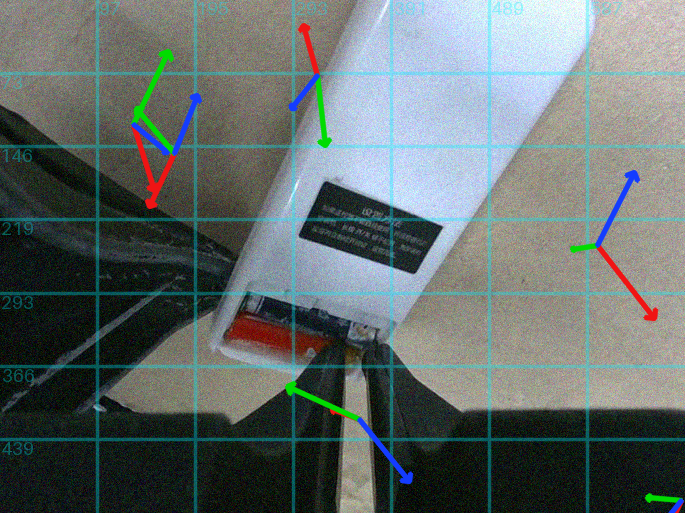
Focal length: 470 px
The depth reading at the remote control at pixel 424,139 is 117 millimeters.
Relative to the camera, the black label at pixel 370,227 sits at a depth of 128 millimeters.
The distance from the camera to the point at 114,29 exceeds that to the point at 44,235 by 66 millimeters.
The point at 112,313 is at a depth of 110 millimeters.
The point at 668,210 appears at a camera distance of 137 millimeters.
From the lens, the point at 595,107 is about 128 millimeters away.
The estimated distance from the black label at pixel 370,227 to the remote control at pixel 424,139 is 28 millimeters.
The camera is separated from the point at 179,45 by 135 millimeters.
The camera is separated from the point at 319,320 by 143 millimeters.
